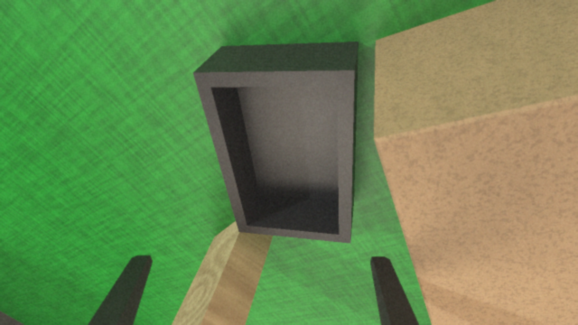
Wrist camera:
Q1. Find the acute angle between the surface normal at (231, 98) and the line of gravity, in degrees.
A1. 90

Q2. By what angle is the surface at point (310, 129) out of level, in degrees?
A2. 0

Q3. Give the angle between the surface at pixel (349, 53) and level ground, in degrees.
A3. 90

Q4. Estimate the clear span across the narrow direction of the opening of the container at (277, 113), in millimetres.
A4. 52

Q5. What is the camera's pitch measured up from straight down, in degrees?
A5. 40

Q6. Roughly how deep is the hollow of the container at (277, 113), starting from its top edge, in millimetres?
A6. 26

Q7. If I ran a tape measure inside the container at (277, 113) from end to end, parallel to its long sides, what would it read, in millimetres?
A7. 85

